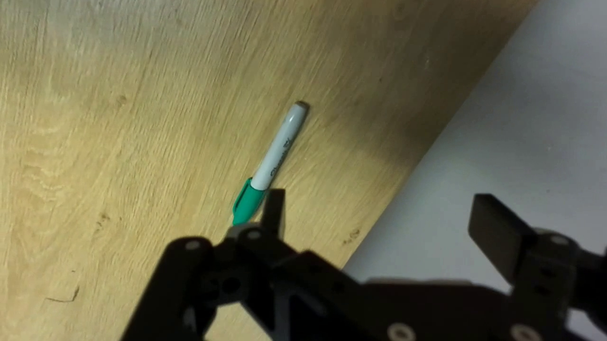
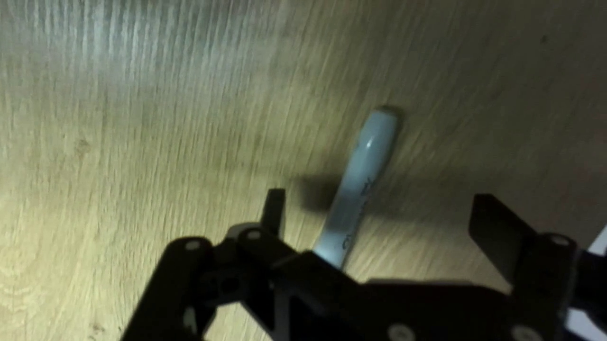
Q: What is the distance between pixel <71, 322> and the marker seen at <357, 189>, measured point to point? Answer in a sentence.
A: The Euclidean distance from pixel <71, 322> to the marker seen at <357, 189> measures 0.195 m.
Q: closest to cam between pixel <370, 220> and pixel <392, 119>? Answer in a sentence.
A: Between pixel <370, 220> and pixel <392, 119>, the one that comes first in depth is pixel <392, 119>.
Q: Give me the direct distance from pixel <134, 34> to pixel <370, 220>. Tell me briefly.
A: The distance separating pixel <134, 34> and pixel <370, 220> is roughly 0.138 m.
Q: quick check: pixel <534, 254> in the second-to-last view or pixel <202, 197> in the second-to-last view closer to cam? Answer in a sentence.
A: Of pixel <534, 254> in the second-to-last view and pixel <202, 197> in the second-to-last view, the one in front from the camera's view is pixel <534, 254> in the second-to-last view.
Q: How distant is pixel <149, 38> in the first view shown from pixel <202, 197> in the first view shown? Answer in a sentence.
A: The actual distance between pixel <202, 197> in the first view shown and pixel <149, 38> in the first view shown is close to 0.146 m.
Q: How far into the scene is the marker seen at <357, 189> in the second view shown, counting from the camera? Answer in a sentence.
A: From the look of it, the marker seen at <357, 189> in the second view shown is 0.167 m from the camera.
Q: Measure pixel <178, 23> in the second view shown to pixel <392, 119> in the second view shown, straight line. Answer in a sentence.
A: The actual distance between pixel <178, 23> in the second view shown and pixel <392, 119> in the second view shown is close to 0.098 m.
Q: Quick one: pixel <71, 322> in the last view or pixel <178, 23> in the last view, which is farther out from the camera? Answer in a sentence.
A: As for pixel <178, 23> in the last view and pixel <71, 322> in the last view, the farther away is pixel <71, 322> in the last view.
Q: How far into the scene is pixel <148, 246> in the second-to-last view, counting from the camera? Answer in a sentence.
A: Seen from the camera, pixel <148, 246> in the second-to-last view lies at a depth of 0.356 m.
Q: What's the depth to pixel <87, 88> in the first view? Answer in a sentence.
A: In camera coordinates, pixel <87, 88> in the first view has a depth of 0.271 m.
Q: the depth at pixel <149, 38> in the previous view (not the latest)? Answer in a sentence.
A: The camera sees pixel <149, 38> in the previous view (not the latest) at a depth of 0.258 m.
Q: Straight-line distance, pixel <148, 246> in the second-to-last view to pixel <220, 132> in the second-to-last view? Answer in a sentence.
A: Between pixel <148, 246> in the second-to-last view and pixel <220, 132> in the second-to-last view, the distance is 0.151 m.
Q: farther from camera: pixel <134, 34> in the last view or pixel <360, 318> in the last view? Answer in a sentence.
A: Given pixel <134, 34> in the last view and pixel <360, 318> in the last view, the farther one from the lens is pixel <134, 34> in the last view.
